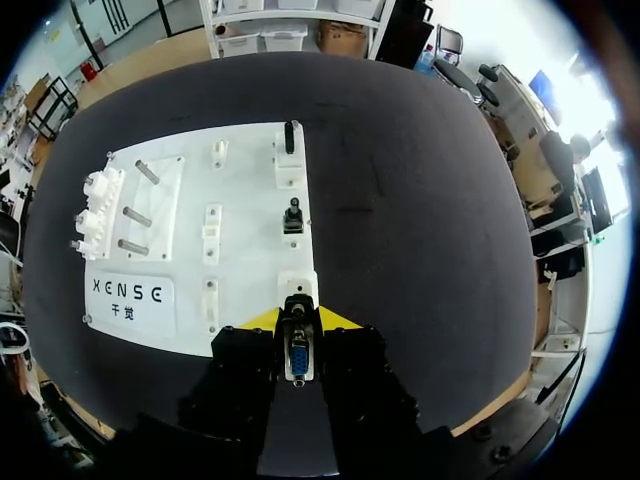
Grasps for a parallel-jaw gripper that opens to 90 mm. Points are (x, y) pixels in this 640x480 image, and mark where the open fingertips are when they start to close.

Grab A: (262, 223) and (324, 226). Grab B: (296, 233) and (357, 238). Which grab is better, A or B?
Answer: A

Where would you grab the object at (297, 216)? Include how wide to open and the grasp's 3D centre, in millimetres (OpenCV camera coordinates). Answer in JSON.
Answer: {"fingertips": [[271, 223], [314, 222]], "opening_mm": 38, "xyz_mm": [-14, -10, 189]}

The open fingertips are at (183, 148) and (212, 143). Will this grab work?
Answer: No

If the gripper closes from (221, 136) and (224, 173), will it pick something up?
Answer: Yes

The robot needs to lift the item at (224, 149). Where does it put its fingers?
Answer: [[203, 157], [235, 151]]

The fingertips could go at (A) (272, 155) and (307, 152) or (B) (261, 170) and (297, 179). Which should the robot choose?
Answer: A

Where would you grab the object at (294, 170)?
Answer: [[272, 144], [307, 153]]

